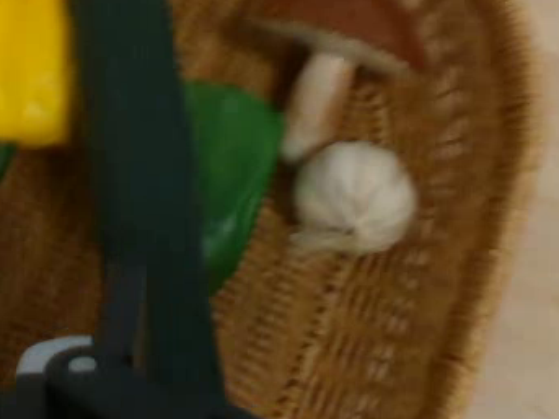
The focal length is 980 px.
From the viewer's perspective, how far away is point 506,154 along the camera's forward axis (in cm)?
39.0

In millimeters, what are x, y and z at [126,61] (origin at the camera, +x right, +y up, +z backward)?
(-54, 53, -344)

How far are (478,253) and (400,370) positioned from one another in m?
0.054

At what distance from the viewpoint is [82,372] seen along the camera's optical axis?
0.132 meters

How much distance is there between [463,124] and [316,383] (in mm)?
125

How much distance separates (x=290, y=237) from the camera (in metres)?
0.425

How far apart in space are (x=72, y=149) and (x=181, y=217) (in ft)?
0.395

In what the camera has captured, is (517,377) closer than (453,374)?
No

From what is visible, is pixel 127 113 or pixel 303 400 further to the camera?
pixel 303 400

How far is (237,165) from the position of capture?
1.221 feet

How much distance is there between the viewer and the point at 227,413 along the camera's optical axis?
0.117m

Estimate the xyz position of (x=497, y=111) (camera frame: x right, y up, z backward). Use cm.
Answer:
(8.7, 4.0, -40.5)

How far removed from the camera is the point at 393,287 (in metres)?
0.416

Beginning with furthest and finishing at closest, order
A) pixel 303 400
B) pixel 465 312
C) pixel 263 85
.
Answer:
pixel 263 85 → pixel 303 400 → pixel 465 312

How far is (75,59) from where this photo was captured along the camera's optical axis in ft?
1.204

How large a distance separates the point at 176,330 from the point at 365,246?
0.113m

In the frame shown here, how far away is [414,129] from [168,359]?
0.605 feet

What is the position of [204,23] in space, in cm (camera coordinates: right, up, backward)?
(-3.5, 8.8, -46.2)

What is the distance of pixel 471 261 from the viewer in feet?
1.237

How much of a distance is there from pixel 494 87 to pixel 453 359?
118 mm

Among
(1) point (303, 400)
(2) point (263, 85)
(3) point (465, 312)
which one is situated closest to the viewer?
(3) point (465, 312)

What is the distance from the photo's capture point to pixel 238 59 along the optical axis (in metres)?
0.457

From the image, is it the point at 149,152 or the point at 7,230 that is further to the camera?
the point at 7,230
